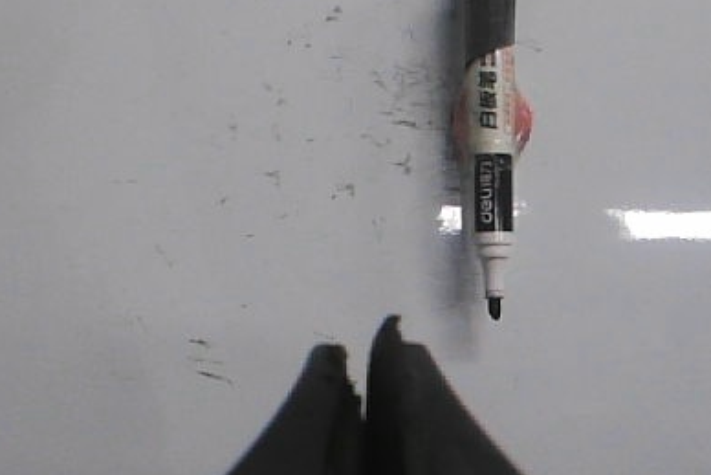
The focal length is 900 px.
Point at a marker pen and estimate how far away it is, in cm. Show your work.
Position in the image: (492, 116)
Edge pixels: (453, 123), (530, 126)
Size in pixels = √((530 - 453)² + (126 - 123)²) = 77 px
Real size ≈ 2.9 cm
Distance = focal length · real size / size in pixels = 900 · 2.9 / 77 = 33.9 cm
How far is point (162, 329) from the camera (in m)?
0.346
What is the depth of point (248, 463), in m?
0.086
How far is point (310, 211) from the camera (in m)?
0.348
